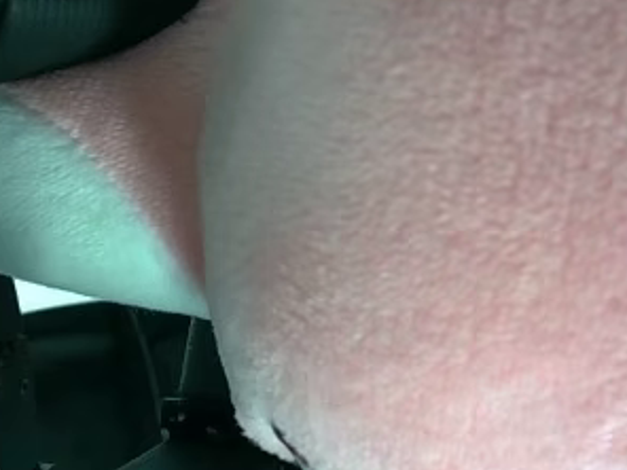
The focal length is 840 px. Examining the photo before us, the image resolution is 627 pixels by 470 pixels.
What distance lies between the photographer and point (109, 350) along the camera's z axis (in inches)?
31.02

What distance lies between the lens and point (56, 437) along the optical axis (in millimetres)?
729

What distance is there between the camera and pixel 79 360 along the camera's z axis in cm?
77.3

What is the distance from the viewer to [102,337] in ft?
2.602

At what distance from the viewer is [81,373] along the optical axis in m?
0.768
